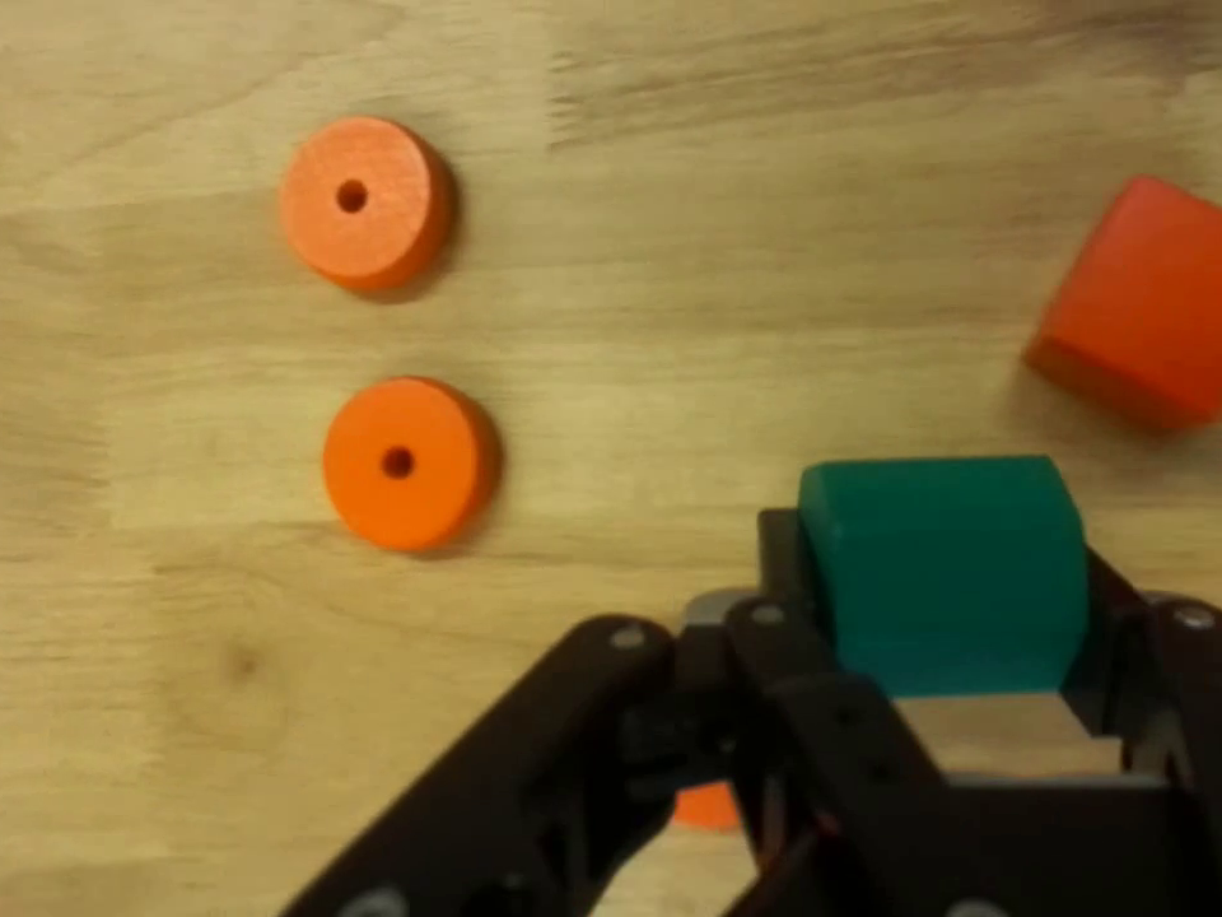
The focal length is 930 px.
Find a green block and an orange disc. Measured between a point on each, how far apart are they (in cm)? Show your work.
Green block: at (947, 545), depth ~ 14.0 cm
Orange disc: at (364, 199), depth ~ 20.4 cm
Difference in the image plane ~ 13.3 cm
Depth difference = 20.4 - 14.0 = 6.4 cm
Straight-line distance = sqrt(difference in the image plane**2 + depth difference**2) = sqrt(13.3**2 + 6.4**2) = 14.8 cm
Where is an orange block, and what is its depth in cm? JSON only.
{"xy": [1162, 316], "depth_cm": 15.5}
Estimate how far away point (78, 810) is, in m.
0.218
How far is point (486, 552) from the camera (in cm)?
20.3
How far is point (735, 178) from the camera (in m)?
0.197
